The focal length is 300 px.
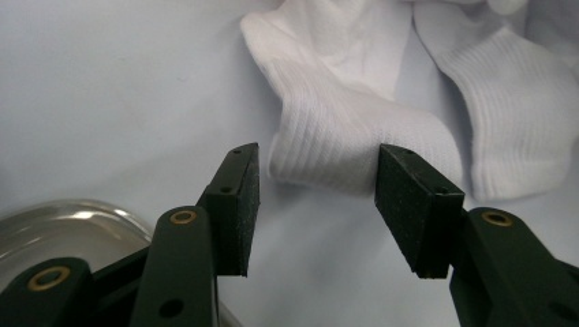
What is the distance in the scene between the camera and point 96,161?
0.354ft

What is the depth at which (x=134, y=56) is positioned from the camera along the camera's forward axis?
12.4cm

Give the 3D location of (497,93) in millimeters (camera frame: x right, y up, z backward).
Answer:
(124, 42, -175)

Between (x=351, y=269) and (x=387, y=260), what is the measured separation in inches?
0.74

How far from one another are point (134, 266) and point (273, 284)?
62 millimetres

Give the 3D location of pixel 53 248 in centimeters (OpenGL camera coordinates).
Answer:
(-7.6, -2.7, -9.5)

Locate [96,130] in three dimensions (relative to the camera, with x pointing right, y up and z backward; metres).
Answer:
(-0.073, 0.013, -0.111)

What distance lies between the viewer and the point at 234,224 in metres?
0.071

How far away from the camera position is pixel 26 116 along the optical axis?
0.343 ft

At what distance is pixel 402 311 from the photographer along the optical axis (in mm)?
130

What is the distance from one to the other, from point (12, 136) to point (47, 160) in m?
0.013

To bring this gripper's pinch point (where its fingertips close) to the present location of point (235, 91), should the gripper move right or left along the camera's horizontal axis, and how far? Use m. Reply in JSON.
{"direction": "left", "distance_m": 0.034}

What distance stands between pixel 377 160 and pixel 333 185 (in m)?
0.018

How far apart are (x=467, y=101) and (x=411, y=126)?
0.090 meters

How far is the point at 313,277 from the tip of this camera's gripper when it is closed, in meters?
0.046

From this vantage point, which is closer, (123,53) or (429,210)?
(429,210)

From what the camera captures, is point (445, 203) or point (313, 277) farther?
point (313, 277)

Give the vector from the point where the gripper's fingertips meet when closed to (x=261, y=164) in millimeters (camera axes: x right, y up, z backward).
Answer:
(-22, 2, -17)

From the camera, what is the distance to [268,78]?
10.5 cm

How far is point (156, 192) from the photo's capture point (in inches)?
4.39

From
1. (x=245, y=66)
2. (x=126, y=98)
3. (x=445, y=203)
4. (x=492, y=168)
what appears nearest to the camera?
(x=445, y=203)

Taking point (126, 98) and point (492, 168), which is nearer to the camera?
point (126, 98)

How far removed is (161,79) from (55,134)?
0.044 meters

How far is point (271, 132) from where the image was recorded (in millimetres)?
134

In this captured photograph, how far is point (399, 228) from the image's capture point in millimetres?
86

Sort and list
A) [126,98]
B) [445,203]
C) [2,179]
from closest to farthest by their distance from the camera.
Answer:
[445,203] → [2,179] → [126,98]

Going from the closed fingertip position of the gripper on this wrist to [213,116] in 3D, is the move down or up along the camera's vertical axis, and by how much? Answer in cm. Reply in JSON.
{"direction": "up", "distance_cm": 2.2}
